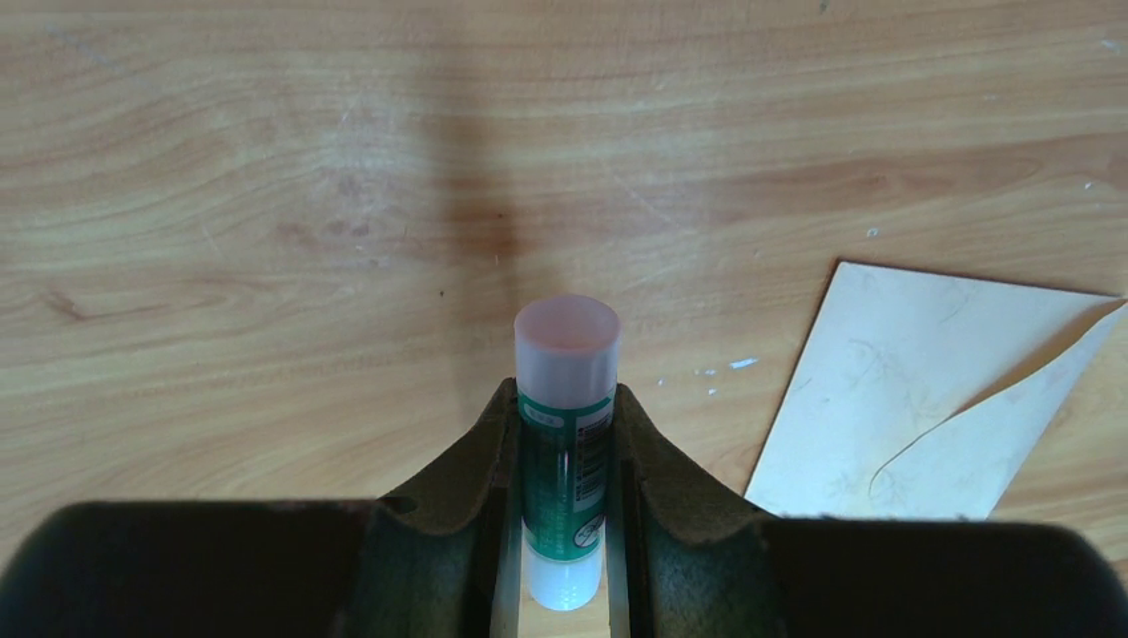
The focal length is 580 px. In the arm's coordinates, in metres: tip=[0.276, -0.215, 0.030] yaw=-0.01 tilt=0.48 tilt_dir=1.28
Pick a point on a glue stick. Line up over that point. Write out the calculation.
Glue stick: at (565, 326)
Spot straight below the gripper: (569, 391)
Offset right in the picture ~ -0.005 m
Offset up in the picture ~ 0.035 m
Picture right, in the arm's axes = (cos(yaw), sin(yaw)) = (cos(-0.01), sin(-0.01)) = (1.000, -0.010)
Picture up, in the arm's axes = (-sin(yaw), cos(yaw)) = (0.010, 1.000)
Move = offset right * picture right + offset up * picture up = -0.005 * (1.000, -0.010) + 0.035 * (0.010, 1.000) = (-0.005, 0.035) m
Target = tip + move = (0.276, -0.215) + (-0.005, 0.035) = (0.271, -0.180) m
Distance to move = sqrt((-0.005)**2 + 0.035**2) = 0.035 m
Lined up already (within 0.02 m)? 0.035 >= 0.02, so no
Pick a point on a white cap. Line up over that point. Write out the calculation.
White cap: at (562, 581)
Spot straight below the gripper: (569, 391)
Offset right in the picture ~ -0.006 m
Offset up in the picture ~ -0.032 m
Picture right, in the arm's axes = (cos(yaw), sin(yaw)) = (cos(-0.01), sin(-0.01)) = (1.000, -0.010)
Picture up, in the arm's axes = (-sin(yaw), cos(yaw)) = (0.010, 1.000)
Move = offset right * picture right + offset up * picture up = -0.006 * (1.000, -0.010) + (-0.032) * (0.010, 1.000) = (-0.006, -0.032) m
Target = tip + move = (0.276, -0.215) + (-0.006, -0.032) = (0.270, -0.247) m
Distance to move = sqrt((-0.006)**2 + (-0.032)**2) = 0.033 m
Lined up already (within 0.02 m)? 0.033 >= 0.02, so no
